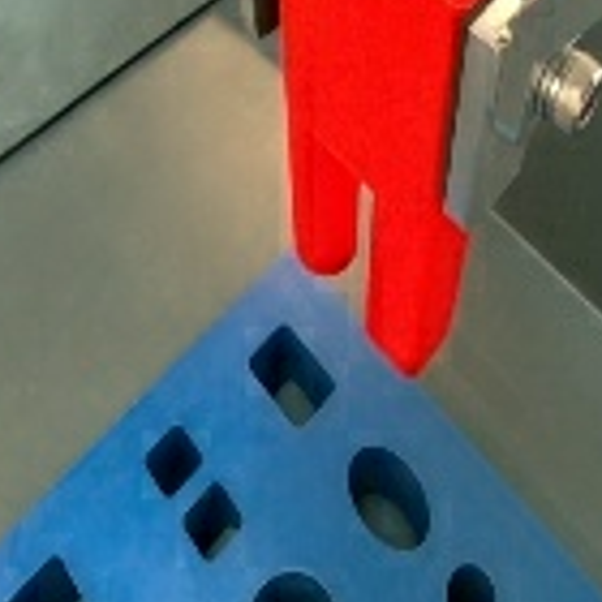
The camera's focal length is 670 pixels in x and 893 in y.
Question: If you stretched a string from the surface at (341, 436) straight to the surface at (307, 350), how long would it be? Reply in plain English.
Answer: 44 millimeters

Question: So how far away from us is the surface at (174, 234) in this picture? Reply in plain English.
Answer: Approximately 470 millimeters.

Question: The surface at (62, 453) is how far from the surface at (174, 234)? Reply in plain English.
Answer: My estimate is 131 millimeters.

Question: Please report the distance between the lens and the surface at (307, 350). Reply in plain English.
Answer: I'd say 372 millimeters.

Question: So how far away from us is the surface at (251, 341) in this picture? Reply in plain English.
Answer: It's roughly 372 millimeters from the lens.

